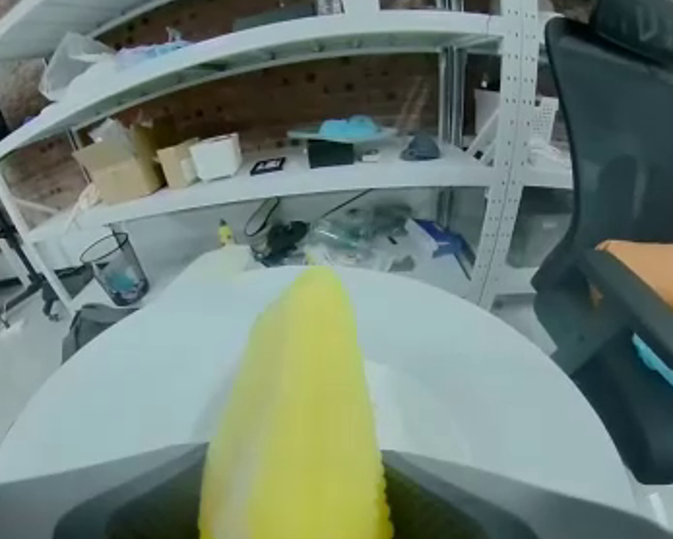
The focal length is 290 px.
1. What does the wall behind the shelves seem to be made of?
It seems to be made of brick.
2. What's nearer the camera in this picture, the spot at pixel (377,119) or the spot at pixel (505,117)?
the spot at pixel (505,117)
3. For this image, determine the depth of the white shelf rack seen at (256,37). (Unit: cm) A rough figure will do. Say it as you would aloud.
sixty-three centimetres
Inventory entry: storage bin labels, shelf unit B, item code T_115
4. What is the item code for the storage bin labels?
The item code is T_115.
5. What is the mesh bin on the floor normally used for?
Holding trash
6. Let me know the depth of the round white worktop seen at (113,390). (Unit: cm) A rough figure will do. Say it as you would aloud.
twenty centimetres
7. Let me know how far beyond the spot at pixel (334,51) the spot at pixel (268,146) sits along the viewing direction. (Unit: cm) A rough figure will do. Say it as you would aloud.
twenty-seven centimetres
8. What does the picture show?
A yellow object is in front of a round white table, with white shelves holding boxes and other items behind it and a black office chair on the right.
